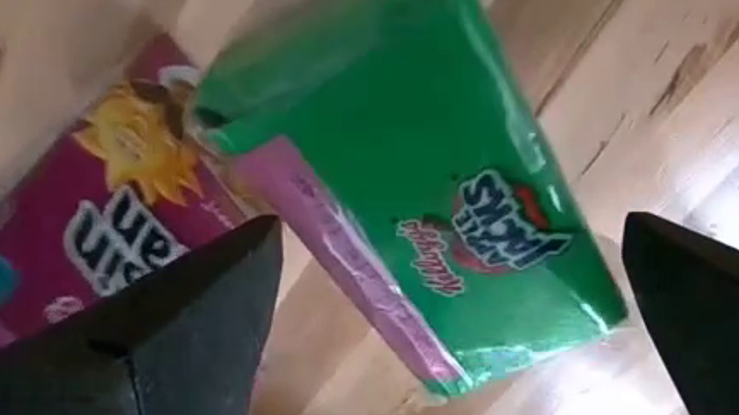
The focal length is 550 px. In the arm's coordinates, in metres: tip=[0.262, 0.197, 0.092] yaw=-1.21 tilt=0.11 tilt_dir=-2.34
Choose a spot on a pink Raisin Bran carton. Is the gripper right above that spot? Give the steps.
Pink Raisin Bran carton: at (120, 200)
Going straight down, the gripper lands at: (461, 234)
Gap right in the image ≈ -0.076 m
Gap up in the image ≈ -0.003 m
Image right, in the arm's axes = (cos(yaw), sin(yaw)) = (cos(-1.21), sin(-1.21)) = (0.353, -0.936)
Image up, in the arm's axes = (-sin(yaw), cos(yaw)) = (0.936, 0.353)
Move = gap right · image right + gap up · image up = -0.076 · (0.353, -0.936) + (-0.003) · (0.936, 0.353) = (-0.030, 0.070) m
Goal = tip + move = (0.262, 0.197) + (-0.030, 0.070) = (0.232, 0.267) m
Length of the move = √((-0.030)² + 0.070²) = 0.076 m
Lined up (within 0.02 m)? 0.076 ≥ 0.02, so no
